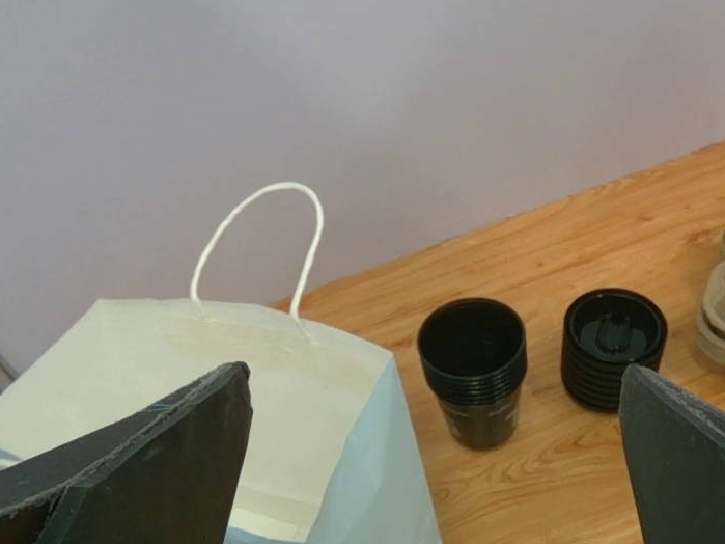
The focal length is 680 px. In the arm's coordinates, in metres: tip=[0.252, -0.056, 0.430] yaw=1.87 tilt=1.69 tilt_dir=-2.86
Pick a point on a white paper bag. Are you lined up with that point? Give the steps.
White paper bag: at (349, 458)
Where the gripper would land if lowered straight down: below the picture
Offset right in the picture: about -0.066 m
Offset up in the picture: about 0.092 m
Picture right, in the arm's axes = (cos(yaw), sin(yaw)) = (cos(1.87), sin(1.87)) = (-0.295, 0.956)
Picture up, in the arm's axes = (-sin(yaw), cos(yaw)) = (-0.956, -0.295)
Move = offset right * picture right + offset up * picture up = -0.066 * (-0.295, 0.956) + 0.092 * (-0.956, -0.295) = (-0.068, -0.090) m
Goal = tip + move = (0.252, -0.056) + (-0.068, -0.090) = (0.184, -0.146) m
Length of the move = sqrt((-0.068)^2 + (-0.090)^2) = 0.113 m
Lined up (within 0.02 m)? 0.113 >= 0.02, so no
